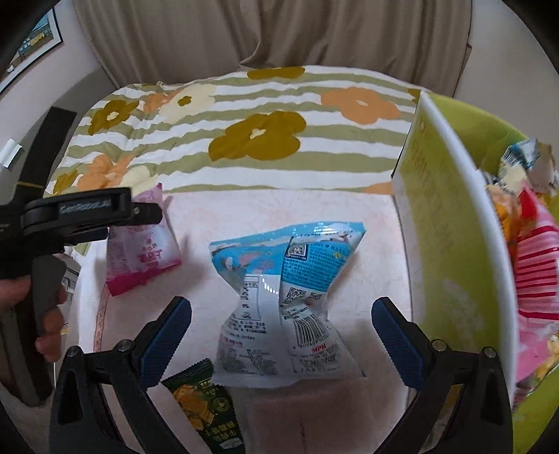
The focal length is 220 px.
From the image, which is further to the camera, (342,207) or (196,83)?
(196,83)

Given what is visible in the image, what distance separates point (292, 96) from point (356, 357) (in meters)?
0.836

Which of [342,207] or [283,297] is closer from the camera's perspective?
[283,297]

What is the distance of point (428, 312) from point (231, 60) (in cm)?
141.9

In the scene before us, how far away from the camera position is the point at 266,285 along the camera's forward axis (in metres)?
0.116

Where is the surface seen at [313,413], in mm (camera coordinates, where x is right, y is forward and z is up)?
(24, 114, -125)

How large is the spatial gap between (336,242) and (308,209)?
0.314ft

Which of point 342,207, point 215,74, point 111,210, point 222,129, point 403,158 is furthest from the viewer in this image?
point 215,74

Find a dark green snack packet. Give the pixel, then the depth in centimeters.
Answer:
(206, 409), 13.3 centimeters

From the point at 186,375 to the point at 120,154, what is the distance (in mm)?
900

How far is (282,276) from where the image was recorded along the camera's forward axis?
12.3 cm

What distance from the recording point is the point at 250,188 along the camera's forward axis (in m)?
0.479

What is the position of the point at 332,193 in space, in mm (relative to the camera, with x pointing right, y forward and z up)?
(59, 239, 52)

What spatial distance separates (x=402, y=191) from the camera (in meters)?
0.193

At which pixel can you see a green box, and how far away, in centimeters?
[450,223], 10.1 centimeters

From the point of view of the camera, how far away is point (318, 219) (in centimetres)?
22.2

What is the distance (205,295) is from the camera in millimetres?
192

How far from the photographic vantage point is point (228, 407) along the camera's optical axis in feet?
0.449

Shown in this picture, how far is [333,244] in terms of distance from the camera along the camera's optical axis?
0.138m
